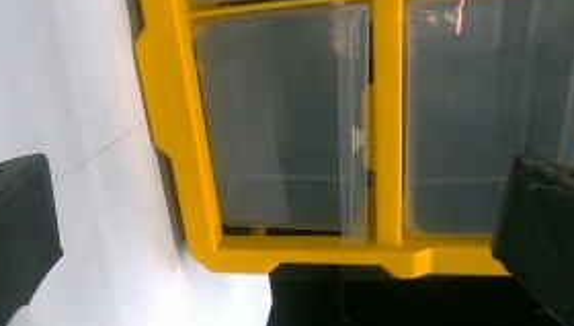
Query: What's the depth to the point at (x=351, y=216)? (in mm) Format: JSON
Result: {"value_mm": 222}
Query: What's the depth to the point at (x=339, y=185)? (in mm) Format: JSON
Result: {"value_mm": 230}
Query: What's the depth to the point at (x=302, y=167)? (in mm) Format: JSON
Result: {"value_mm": 231}
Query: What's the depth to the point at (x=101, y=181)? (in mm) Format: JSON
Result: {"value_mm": 175}
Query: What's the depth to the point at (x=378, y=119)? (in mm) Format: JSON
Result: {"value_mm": 206}
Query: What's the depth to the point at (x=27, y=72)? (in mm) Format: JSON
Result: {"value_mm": 133}
